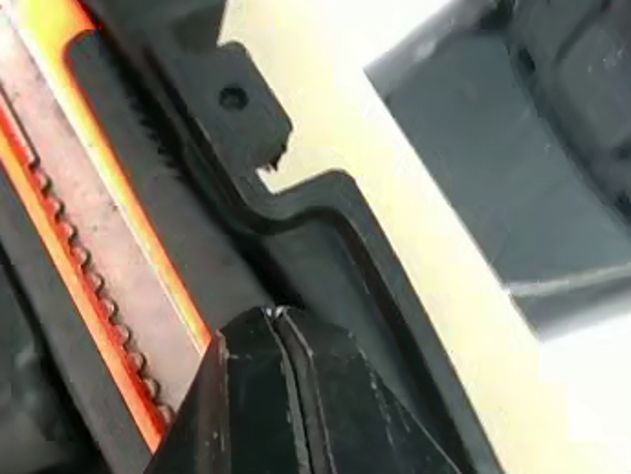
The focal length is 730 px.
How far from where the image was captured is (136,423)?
0.099 m

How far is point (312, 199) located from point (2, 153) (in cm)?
4.9

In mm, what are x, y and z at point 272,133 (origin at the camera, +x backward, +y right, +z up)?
(-115, -7, 16)

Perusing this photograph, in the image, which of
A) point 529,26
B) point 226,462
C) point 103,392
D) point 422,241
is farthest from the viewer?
point 529,26

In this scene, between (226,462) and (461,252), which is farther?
(461,252)

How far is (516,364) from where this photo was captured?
140mm

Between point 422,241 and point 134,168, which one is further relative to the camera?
point 422,241

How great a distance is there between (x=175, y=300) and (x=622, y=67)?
0.233m

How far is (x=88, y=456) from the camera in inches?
4.13

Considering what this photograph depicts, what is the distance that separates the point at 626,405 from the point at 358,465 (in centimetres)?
26.2

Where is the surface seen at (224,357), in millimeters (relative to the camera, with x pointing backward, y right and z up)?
(-85, -11, -14)

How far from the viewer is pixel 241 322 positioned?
0.099 m

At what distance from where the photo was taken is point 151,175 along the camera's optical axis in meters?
0.108

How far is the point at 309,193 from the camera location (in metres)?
0.112

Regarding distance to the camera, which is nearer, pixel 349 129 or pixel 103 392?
pixel 103 392

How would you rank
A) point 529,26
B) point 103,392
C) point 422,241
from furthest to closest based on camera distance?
1. point 529,26
2. point 422,241
3. point 103,392

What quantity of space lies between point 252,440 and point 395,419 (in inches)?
0.60

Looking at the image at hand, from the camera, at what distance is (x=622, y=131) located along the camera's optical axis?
0.953 ft

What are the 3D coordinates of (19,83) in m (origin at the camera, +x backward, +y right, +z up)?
(-0.115, -0.048, 0.025)

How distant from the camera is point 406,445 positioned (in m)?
0.069

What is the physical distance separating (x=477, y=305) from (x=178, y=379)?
0.212ft

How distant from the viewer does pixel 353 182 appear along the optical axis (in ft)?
0.374

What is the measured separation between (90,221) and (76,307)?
1.4 cm
